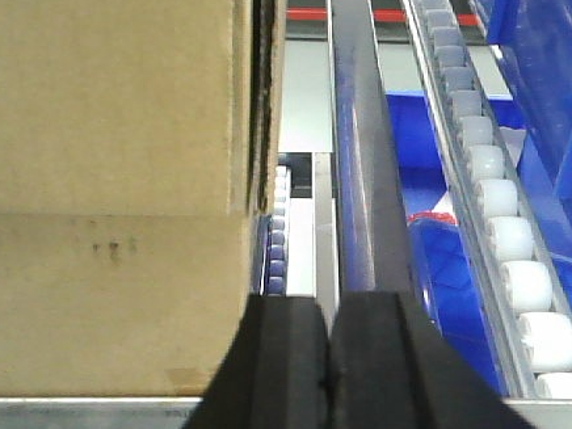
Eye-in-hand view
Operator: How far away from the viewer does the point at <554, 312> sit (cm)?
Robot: ~34.5 centimeters
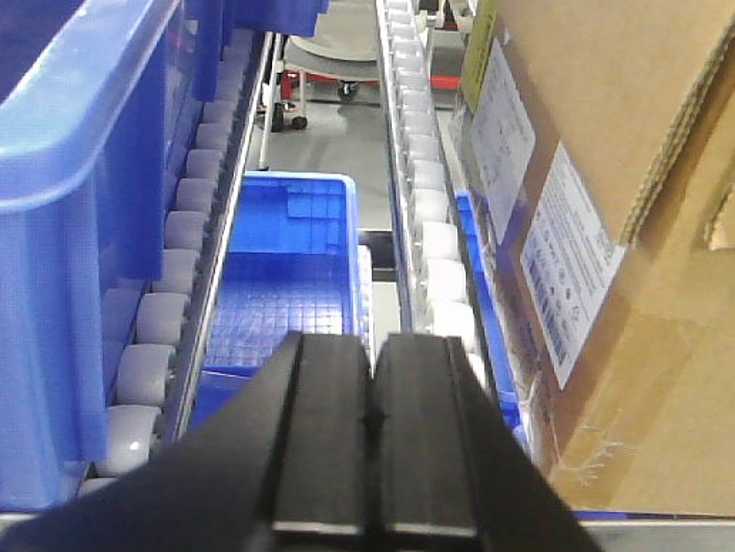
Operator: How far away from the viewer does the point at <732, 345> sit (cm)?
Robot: ~22.1 centimeters
